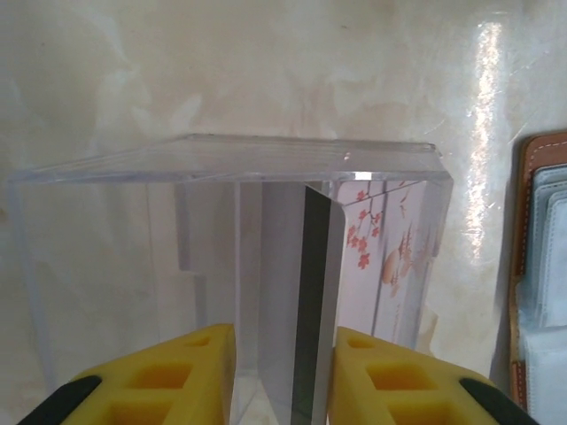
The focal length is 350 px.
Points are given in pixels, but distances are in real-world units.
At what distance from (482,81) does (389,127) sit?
0.04m

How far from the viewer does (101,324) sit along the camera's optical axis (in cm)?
15.2

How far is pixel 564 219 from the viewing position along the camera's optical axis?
128mm

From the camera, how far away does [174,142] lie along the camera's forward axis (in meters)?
0.13

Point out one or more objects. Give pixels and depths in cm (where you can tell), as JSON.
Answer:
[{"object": "grey card", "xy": [321, 301]}, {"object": "box", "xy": [266, 159], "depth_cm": 12.4}, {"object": "blossom-printed card", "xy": [390, 257]}]

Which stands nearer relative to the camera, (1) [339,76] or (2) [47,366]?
(1) [339,76]

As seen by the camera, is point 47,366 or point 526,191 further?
point 47,366

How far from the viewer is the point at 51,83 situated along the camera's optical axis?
121mm

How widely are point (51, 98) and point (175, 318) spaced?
98 mm

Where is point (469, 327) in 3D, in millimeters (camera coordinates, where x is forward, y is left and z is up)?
(157, -87, -51)

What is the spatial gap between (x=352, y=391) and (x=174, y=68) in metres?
0.11

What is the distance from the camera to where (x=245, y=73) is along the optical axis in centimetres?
12.2

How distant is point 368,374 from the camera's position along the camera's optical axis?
0.216ft

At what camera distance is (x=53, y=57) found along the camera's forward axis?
0.12m

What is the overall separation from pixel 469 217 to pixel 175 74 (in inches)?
4.92

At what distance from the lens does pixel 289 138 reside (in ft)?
0.42

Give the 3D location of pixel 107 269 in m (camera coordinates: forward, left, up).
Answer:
(0.144, 0.071, -0.022)

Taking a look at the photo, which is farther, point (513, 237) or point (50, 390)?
point (50, 390)
